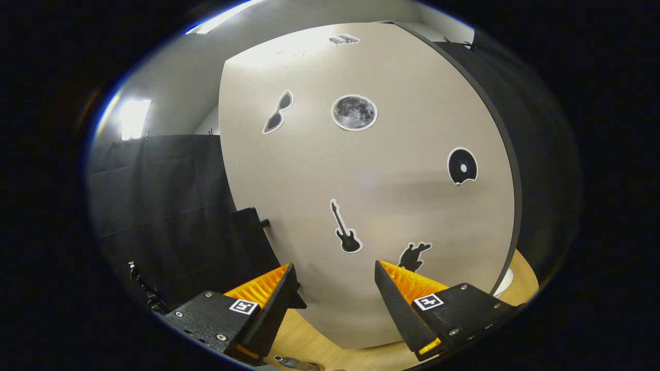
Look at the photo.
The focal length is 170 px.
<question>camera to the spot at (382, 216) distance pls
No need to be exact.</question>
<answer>Maybe 5 inches.</answer>
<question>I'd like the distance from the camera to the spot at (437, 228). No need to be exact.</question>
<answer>5 inches.</answer>
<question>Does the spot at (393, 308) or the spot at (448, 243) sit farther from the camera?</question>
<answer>The spot at (448, 243), I'd say.</answer>
